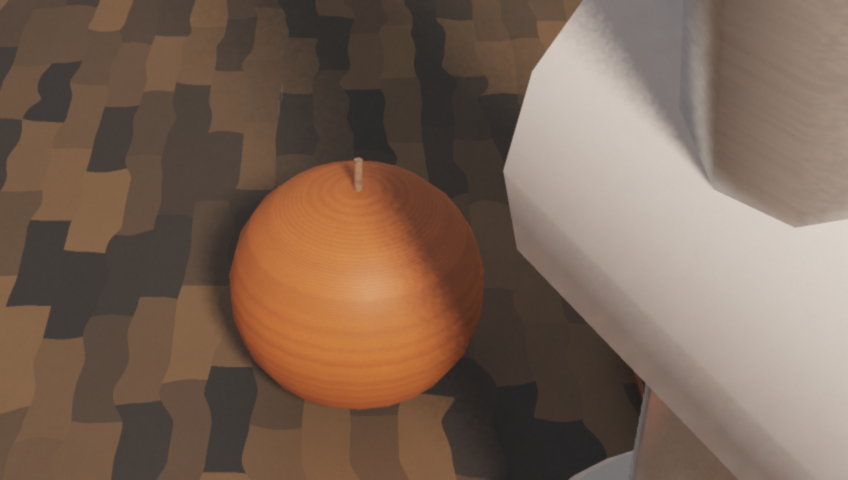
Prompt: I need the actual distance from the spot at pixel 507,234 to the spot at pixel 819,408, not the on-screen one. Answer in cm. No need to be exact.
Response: Approximately 30 cm

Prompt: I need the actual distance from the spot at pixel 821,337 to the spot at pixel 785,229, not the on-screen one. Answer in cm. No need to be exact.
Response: Approximately 2 cm

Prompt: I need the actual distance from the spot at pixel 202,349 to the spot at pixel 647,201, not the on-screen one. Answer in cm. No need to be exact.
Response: Approximately 24 cm

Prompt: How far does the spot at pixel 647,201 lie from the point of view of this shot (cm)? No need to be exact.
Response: Approximately 24 cm

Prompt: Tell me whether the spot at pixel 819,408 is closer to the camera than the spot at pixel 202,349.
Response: Yes

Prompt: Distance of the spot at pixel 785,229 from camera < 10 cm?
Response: No

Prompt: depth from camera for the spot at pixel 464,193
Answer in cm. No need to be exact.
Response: Approximately 52 cm

